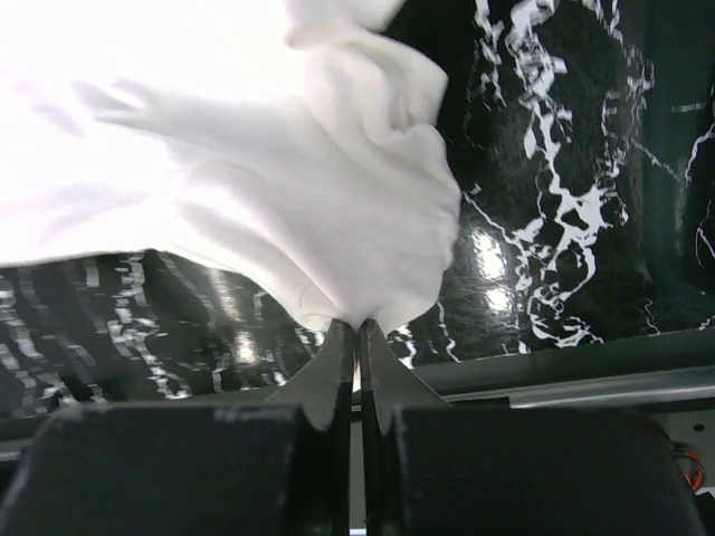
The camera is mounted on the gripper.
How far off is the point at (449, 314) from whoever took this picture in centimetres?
30.5

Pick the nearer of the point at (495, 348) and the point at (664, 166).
point at (664, 166)

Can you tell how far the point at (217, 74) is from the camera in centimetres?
22.1

